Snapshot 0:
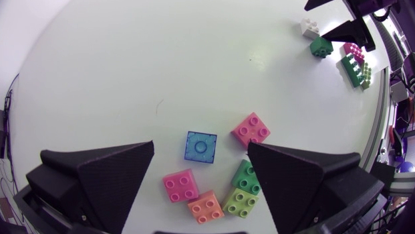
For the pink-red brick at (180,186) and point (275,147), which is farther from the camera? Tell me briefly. The pink-red brick at (180,186), by depth.
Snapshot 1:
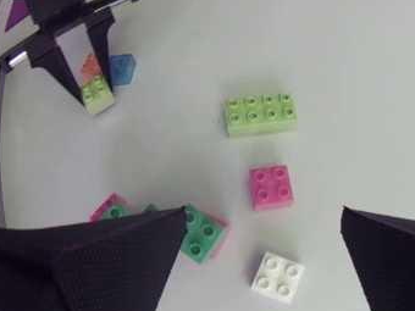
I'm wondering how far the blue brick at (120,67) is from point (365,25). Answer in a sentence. They're about 31.6 cm apart.
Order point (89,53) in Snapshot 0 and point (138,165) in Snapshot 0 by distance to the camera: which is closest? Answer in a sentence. Point (138,165) in Snapshot 0 is nearer the lens.
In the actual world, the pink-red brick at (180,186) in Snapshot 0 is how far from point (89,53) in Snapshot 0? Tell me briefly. Roughly 26.7 cm in a straight line.
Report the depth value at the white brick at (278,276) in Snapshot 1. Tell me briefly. 18.5 cm from the camera.
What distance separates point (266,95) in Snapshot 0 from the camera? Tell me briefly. About 18.4 cm from the camera.
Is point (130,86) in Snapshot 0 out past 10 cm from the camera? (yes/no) yes
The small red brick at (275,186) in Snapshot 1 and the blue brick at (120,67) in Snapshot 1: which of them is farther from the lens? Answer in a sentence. The blue brick is the more distant one.
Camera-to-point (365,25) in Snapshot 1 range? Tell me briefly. Close to 29.8 cm.
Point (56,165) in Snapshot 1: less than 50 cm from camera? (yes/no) yes
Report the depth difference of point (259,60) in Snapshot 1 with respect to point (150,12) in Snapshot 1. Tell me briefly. Roughly -7.1 cm.
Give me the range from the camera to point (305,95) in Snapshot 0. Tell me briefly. 18.5 cm, roughly.
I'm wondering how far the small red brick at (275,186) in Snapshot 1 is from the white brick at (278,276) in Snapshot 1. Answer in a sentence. They're about 7.1 cm apart.
